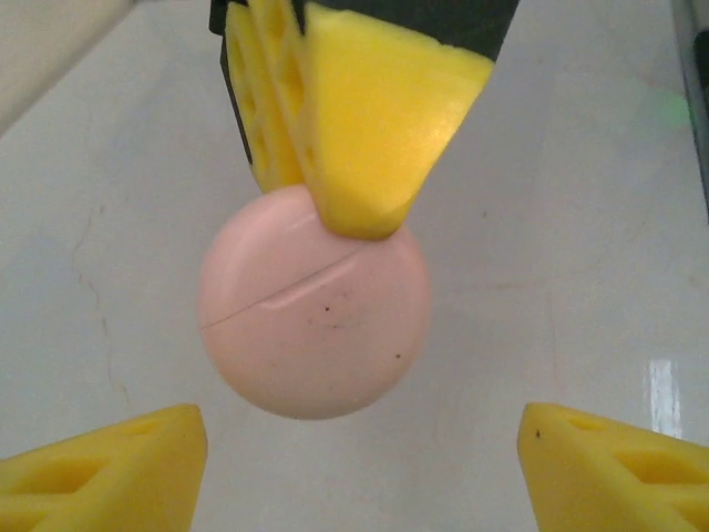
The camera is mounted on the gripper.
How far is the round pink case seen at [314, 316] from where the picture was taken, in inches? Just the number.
3.3
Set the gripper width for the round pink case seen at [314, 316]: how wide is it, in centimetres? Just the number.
4.6
